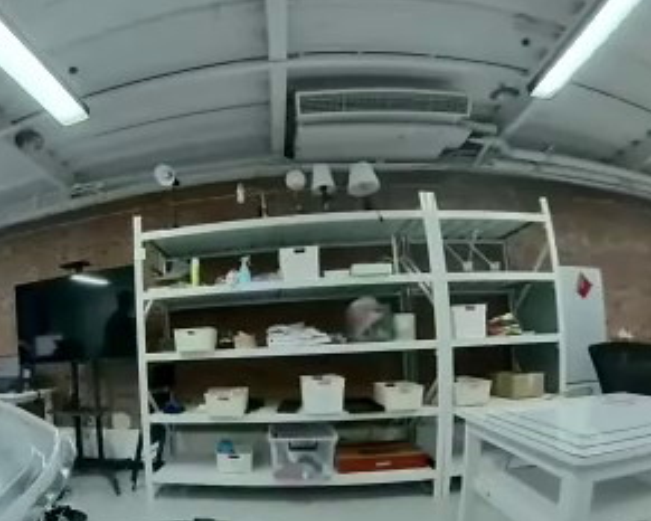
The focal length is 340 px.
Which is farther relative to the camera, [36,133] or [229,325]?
[229,325]

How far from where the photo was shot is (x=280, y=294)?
256.0 centimetres

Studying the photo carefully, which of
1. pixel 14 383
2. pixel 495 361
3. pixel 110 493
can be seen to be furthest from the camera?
pixel 495 361

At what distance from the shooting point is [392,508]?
73.57 inches

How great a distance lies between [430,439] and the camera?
2618mm

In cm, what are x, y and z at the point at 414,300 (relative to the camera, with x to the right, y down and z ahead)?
(74.6, 31.2, 296.0)

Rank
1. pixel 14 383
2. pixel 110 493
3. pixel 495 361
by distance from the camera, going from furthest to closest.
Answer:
pixel 495 361
pixel 14 383
pixel 110 493

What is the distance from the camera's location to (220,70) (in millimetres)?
2142

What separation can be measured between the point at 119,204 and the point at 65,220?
614 mm

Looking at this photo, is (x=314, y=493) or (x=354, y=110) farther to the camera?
(x=354, y=110)

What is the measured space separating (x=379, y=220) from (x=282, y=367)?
4.385ft

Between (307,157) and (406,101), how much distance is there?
3.018 ft

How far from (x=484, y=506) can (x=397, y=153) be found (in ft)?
9.058

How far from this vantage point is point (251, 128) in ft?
9.966

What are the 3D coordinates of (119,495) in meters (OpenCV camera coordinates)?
(-1.345, 1.624, 1.663)

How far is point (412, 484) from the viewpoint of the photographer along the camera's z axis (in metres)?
2.261

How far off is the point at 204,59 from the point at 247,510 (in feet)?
9.927

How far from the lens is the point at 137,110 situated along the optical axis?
2.427 metres

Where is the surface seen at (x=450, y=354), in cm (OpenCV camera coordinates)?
(84.9, 57.6, 228.5)

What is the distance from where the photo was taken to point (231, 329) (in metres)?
2.722

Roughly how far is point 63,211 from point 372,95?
2.953 m

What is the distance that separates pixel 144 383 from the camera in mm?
1909

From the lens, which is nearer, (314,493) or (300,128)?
(314,493)
